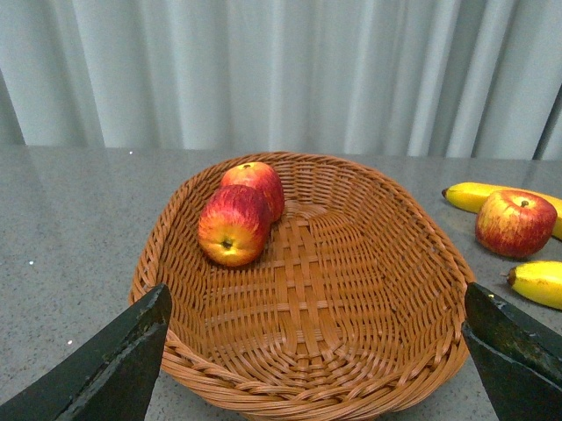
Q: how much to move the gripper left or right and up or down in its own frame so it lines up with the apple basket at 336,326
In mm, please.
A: It's 35 mm right and 143 mm down.
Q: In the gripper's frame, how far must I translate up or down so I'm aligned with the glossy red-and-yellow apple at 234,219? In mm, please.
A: It's 83 mm down in the gripper's frame.
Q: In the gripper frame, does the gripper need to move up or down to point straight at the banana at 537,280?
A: You'd move down.
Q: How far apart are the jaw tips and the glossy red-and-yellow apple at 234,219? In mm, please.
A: 205 mm away.
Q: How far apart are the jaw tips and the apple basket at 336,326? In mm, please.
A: 188 mm away.
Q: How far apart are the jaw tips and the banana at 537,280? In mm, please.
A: 301 mm away.
